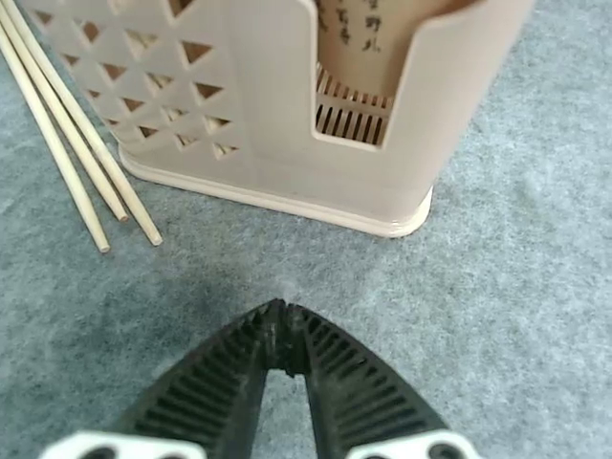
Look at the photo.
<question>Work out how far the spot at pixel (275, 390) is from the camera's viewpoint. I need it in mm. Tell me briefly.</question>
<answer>The spot at pixel (275, 390) appears at a camera distance of 158 mm.</answer>
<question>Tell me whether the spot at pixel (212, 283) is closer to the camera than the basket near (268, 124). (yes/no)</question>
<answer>No</answer>
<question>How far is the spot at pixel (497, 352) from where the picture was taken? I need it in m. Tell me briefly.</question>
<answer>The depth of the spot at pixel (497, 352) is 0.167 m.</answer>
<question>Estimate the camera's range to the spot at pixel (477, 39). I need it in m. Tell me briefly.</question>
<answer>Relative to the camera, the spot at pixel (477, 39) sits at a depth of 0.097 m.</answer>
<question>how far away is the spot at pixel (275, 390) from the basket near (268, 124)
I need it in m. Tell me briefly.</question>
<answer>distance from the basket near (268, 124) to the spot at pixel (275, 390) is roughly 0.095 m</answer>
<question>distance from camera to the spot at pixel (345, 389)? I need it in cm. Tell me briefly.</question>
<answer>Looking through the camera, the spot at pixel (345, 389) is about 9.3 cm away.</answer>
